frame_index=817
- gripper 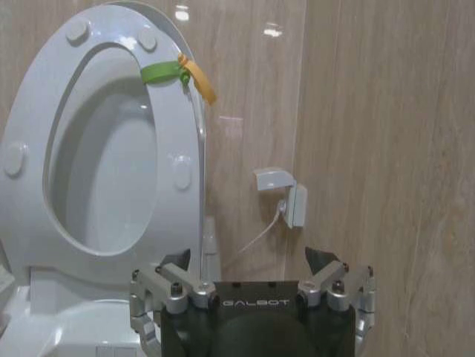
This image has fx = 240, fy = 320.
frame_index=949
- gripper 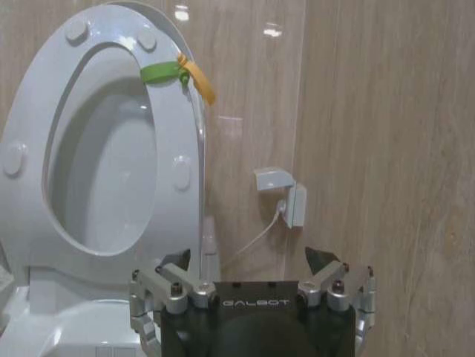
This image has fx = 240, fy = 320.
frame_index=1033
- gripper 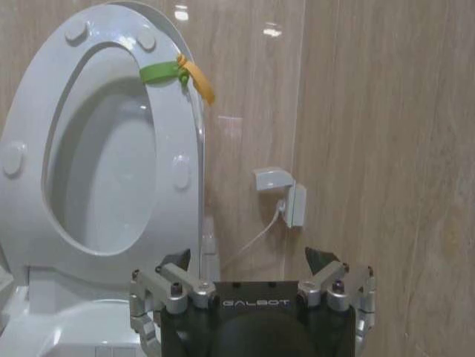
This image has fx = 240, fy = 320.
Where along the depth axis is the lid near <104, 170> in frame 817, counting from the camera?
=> About 52.9 centimetres.
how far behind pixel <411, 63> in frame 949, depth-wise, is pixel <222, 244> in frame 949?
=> About 46.4 centimetres.
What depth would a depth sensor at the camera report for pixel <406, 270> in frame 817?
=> About 37.7 centimetres.
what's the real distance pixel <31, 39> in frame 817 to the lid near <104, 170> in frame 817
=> About 55.5 centimetres.
